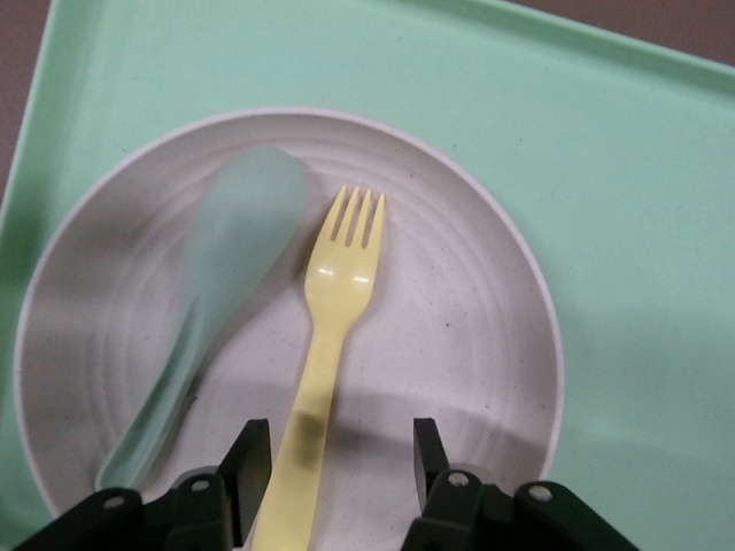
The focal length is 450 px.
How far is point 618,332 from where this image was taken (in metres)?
0.186

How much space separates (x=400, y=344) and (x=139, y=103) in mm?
147

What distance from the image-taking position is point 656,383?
18.6cm

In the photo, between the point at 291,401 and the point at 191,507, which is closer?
the point at 191,507

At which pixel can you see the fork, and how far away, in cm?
(327, 346), 17.6 cm

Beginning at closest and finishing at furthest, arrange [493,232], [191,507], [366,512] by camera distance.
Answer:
[191,507] → [493,232] → [366,512]

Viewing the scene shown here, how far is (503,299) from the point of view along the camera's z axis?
173 mm

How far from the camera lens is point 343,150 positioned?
169 mm

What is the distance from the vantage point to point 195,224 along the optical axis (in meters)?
0.160

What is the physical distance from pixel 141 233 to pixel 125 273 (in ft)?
0.058

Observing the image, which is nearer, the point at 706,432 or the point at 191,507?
the point at 191,507

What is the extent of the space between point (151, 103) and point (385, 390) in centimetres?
15.3

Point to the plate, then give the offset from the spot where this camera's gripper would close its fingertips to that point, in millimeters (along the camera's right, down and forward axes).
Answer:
(482,346), offset (57, -32, 17)

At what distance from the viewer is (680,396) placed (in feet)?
0.610

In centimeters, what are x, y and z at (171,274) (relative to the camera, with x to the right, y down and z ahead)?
(-8.0, -0.1, 17.9)

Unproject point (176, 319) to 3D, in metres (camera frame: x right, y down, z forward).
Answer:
(-0.074, 0.016, 0.169)

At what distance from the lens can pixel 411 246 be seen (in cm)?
17.9

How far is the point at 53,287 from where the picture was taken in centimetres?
16.2

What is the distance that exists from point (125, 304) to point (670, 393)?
9.00 inches
